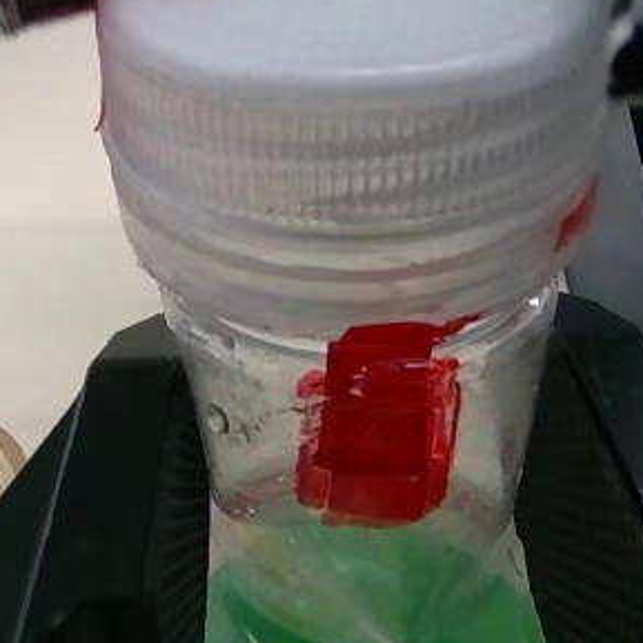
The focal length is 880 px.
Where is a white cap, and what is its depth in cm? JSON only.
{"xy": [357, 83], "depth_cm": 5.0}
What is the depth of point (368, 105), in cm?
5.0
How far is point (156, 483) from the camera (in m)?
0.063
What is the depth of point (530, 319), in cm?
6.5
